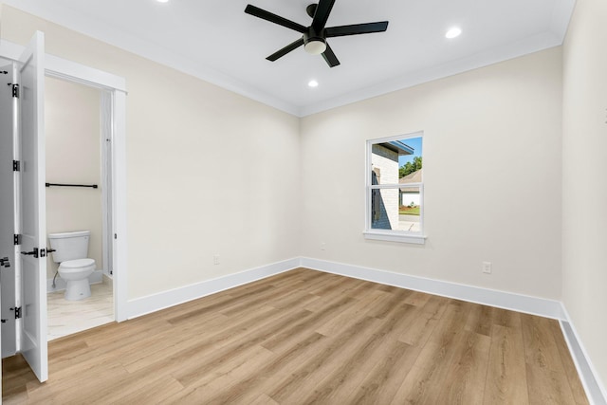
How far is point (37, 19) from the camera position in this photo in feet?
7.44

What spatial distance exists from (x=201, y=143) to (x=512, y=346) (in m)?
3.79

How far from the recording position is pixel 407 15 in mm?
2502

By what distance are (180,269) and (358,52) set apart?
330 cm

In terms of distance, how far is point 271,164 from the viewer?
4.42 m

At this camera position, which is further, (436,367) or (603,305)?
(436,367)

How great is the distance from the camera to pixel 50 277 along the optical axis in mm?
3680

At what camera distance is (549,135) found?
2.79 metres

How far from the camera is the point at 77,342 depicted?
2.30m

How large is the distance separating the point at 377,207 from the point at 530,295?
2.07m

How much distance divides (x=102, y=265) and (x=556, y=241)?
5823mm

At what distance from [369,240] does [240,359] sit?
2.64m

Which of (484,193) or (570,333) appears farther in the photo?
(484,193)

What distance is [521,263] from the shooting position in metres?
2.94

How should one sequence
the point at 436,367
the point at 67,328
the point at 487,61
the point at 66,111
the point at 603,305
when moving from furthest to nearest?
the point at 66,111 > the point at 487,61 > the point at 67,328 > the point at 436,367 > the point at 603,305

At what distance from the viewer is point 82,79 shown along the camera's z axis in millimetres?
2473

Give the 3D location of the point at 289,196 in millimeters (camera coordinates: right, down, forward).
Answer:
(-244, -101, 4777)

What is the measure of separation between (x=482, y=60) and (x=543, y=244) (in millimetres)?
2165

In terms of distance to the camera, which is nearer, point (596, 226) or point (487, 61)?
point (596, 226)

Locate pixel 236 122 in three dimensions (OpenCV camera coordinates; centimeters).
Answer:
(-96, -114, 387)

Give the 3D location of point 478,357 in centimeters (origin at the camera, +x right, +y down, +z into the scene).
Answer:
(136, 120, 210)

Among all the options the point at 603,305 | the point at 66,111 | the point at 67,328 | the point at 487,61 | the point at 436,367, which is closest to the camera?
the point at 603,305

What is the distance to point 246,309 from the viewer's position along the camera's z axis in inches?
119
